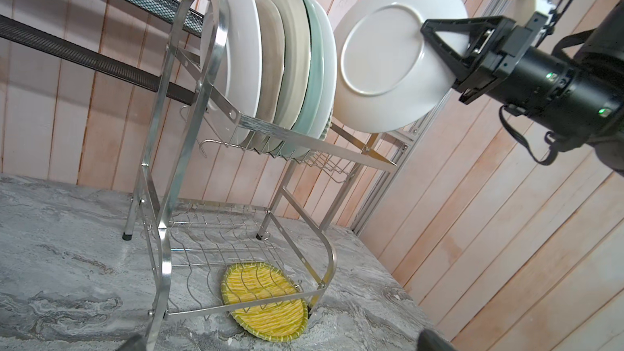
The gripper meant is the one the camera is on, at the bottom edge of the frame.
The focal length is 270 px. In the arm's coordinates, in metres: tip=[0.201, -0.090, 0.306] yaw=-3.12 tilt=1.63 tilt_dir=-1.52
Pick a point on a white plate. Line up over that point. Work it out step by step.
White plate: pixel (384, 55)
Going straight down, the gripper lands: below the picture
Error right in the picture ≈ 0.091 m
Error up in the picture ≈ 0.332 m
Picture right, in the arm's axes = (cos(yaw), sin(yaw)) = (cos(-3.12), sin(-3.12)) = (-1.000, -0.022)
Picture up, in the arm's axes = (-sin(yaw), cos(yaw)) = (0.022, -1.000)
Move = error right × picture right + error up × picture up = 0.091 × (-1.000, -0.022) + 0.332 × (0.022, -1.000) = (-0.084, -0.334) m
New position = tip + move = (0.201, -0.090) + (-0.084, -0.334) = (0.117, -0.424) m
Length of the move = √((-0.084)² + (-0.334)²) = 0.344 m
Lined up before the move (within 0.02 m)? 0.344 ≥ 0.02, so no
